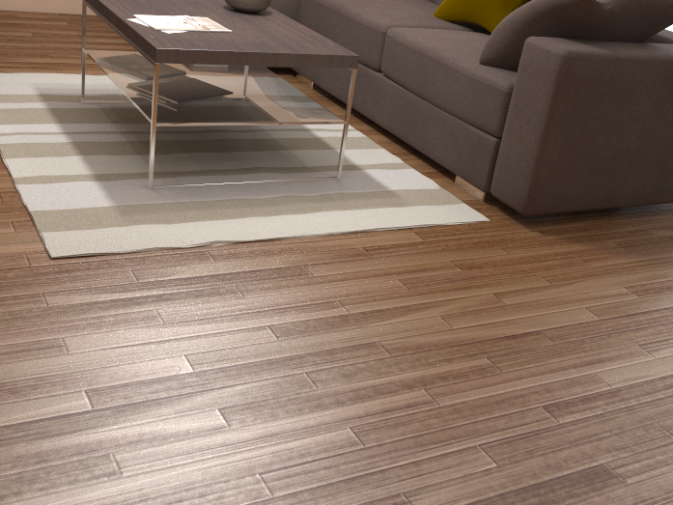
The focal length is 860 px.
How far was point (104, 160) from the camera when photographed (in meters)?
3.57

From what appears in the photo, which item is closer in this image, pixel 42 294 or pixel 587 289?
pixel 42 294

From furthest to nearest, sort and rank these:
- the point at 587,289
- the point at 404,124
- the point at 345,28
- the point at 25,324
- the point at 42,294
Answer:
the point at 345,28 → the point at 404,124 → the point at 587,289 → the point at 42,294 → the point at 25,324

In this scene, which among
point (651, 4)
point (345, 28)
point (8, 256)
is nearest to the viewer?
point (8, 256)

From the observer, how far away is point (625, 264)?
11.1 feet

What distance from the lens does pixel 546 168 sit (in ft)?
11.4

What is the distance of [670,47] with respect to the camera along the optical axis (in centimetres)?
373

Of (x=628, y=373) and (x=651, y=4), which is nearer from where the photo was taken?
(x=628, y=373)

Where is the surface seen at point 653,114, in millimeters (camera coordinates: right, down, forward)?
(1366, -596, 3636)

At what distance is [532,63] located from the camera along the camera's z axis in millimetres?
3412

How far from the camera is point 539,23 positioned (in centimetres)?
353

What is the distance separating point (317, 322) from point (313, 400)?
407 millimetres

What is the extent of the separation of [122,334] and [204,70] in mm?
1987

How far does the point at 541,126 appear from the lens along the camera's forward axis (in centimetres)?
340

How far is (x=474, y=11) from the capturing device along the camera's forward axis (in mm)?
4503

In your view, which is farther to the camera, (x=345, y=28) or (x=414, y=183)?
(x=345, y=28)

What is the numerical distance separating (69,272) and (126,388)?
2.12 ft

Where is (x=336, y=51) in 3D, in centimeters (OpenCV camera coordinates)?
(0, -83, 354)

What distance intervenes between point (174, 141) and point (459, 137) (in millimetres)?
1292

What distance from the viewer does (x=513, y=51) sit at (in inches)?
145

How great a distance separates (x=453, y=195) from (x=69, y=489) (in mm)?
2370

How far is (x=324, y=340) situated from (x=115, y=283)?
2.24 ft

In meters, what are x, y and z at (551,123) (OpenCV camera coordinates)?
(0.86, -0.52, 3.38)
